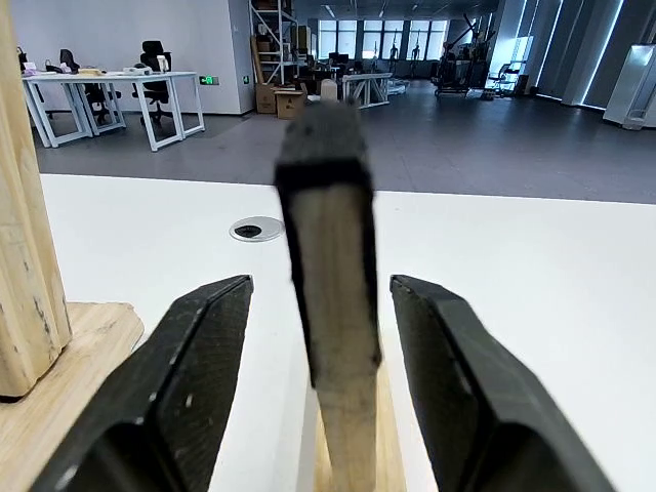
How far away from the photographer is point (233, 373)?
8.2 centimetres

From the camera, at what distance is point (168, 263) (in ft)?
0.96

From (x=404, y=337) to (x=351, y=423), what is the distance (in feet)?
0.10

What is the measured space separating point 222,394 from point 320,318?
0.03 m

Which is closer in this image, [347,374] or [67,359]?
[347,374]

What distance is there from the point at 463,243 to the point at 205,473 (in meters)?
0.31

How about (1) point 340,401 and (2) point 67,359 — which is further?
(2) point 67,359

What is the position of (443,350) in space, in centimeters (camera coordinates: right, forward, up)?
(2.3, 6.1, -1.7)

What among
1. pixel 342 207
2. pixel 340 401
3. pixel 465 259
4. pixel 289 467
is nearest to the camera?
pixel 342 207

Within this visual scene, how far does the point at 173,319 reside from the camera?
65 millimetres

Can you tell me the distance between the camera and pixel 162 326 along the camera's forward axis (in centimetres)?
6.4

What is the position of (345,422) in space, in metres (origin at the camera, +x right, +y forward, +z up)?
(0.006, 0.087, -0.044)

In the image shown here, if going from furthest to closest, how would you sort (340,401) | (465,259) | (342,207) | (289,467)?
(465,259) → (289,467) → (340,401) → (342,207)

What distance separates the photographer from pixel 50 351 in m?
0.16

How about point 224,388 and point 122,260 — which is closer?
point 224,388

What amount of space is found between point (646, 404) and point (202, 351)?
246 millimetres

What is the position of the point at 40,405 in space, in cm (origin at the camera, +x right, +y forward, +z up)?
(-13.5, 14.6, -6.6)

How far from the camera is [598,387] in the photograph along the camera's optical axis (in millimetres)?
186

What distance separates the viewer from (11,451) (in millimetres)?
131

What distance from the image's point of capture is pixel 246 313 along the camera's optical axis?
91 millimetres

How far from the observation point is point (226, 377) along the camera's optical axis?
3.01 inches

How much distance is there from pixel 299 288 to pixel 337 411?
39 mm
